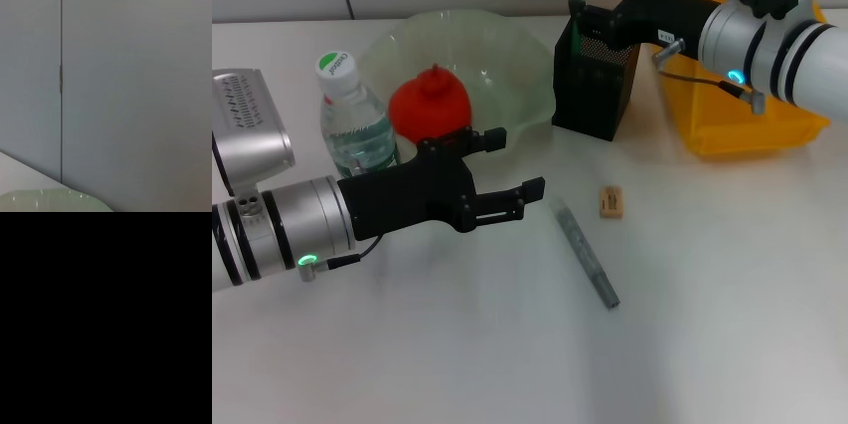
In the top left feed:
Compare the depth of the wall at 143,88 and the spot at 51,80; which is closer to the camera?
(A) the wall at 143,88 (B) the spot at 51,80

A

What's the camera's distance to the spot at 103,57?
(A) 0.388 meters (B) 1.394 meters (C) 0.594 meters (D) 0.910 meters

A

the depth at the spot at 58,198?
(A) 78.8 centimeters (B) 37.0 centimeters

B

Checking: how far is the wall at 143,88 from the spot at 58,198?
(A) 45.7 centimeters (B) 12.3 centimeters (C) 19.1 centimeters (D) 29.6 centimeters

C

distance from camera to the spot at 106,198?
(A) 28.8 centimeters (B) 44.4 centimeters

B

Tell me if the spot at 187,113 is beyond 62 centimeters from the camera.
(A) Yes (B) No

B

